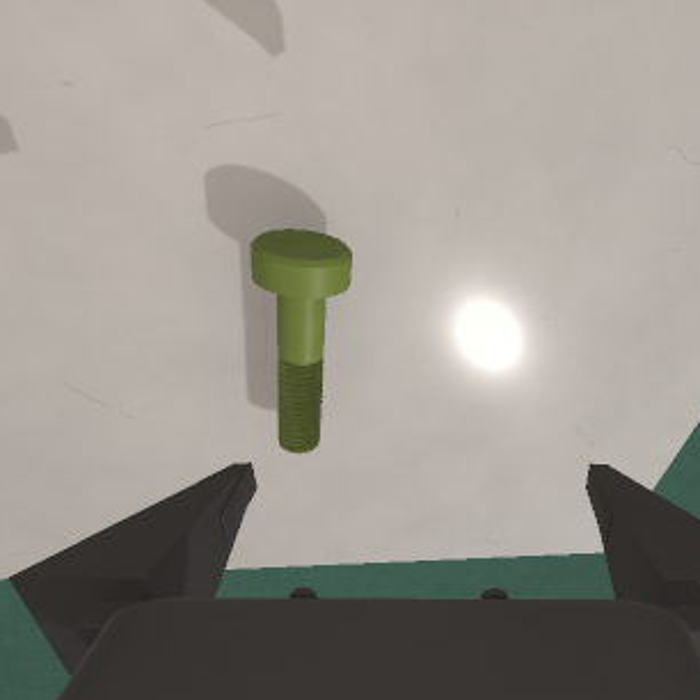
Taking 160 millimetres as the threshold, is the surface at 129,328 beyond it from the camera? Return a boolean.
true

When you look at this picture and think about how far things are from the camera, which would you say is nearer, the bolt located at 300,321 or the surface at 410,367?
bolt located at 300,321

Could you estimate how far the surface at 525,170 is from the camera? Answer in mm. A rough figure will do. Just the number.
225

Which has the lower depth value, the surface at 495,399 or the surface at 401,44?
surface at 401,44

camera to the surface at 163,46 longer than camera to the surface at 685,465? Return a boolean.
false

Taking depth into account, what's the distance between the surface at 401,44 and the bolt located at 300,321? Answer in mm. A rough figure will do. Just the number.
107

